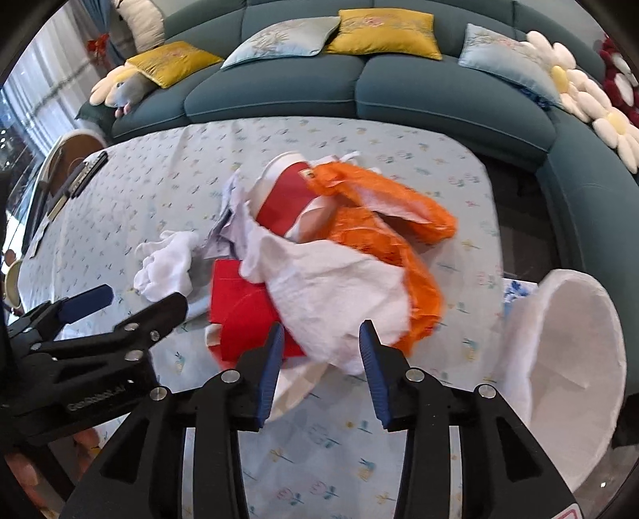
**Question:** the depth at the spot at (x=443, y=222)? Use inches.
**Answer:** Maybe 7.2in.

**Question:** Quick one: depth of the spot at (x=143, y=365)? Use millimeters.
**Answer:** Its depth is about 66mm.

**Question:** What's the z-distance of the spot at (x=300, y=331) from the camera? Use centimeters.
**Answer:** About 13.0cm.

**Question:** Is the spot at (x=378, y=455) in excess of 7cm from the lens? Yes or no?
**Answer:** yes

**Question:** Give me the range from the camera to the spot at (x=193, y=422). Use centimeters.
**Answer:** I'd estimate 6.3cm.

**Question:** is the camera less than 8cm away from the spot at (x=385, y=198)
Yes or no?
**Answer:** no

